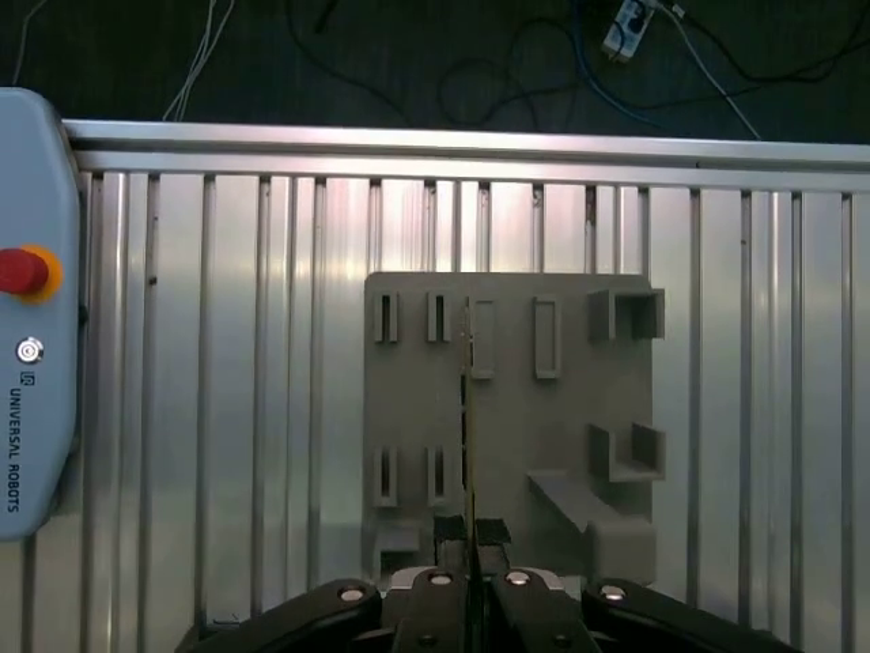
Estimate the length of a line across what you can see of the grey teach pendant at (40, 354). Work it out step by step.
Physical size ≈ 28.3 cm
Edges: (40, 95), (40, 525)
Size in pixels = 525 - 95 = 430 px
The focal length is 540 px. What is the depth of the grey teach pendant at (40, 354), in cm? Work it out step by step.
Distance = focal length · physical size / size in pixels = 540 · 28.3 / 430 = 35.5 cm
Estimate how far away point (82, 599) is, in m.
0.375
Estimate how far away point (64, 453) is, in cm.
35.1
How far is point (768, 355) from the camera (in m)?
0.399
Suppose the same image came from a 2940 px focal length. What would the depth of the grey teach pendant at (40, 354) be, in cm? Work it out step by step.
Distance = focal length · physical size / size in pixels = 2940 · 28.3 / 430 = 193.5 cm
